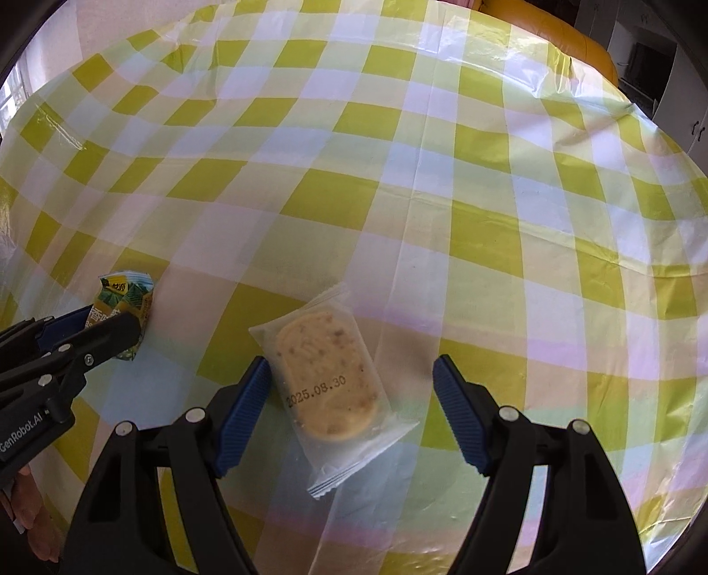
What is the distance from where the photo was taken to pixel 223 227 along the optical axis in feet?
0.536

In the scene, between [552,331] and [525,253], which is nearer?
[552,331]

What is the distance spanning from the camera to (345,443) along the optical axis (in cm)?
9.5

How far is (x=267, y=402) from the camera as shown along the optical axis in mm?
113

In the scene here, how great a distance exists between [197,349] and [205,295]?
3.2 centimetres

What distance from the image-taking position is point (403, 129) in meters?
0.218

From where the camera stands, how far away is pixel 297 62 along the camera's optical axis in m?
0.240

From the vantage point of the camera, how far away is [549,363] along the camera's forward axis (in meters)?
0.126

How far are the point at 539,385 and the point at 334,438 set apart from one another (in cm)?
11.5

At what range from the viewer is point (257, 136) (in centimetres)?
21.8

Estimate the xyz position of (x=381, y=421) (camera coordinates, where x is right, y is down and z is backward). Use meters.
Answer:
(0.011, 0.052, -0.099)

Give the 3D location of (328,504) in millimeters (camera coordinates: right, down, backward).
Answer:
(-11, 92, -91)

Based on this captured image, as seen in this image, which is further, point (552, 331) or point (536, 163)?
point (536, 163)

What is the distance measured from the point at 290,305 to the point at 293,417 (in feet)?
0.192

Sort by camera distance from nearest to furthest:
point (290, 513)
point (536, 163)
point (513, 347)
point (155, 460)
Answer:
point (155, 460)
point (290, 513)
point (513, 347)
point (536, 163)

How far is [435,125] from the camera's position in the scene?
0.220 m

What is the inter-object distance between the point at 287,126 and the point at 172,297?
0.620 ft
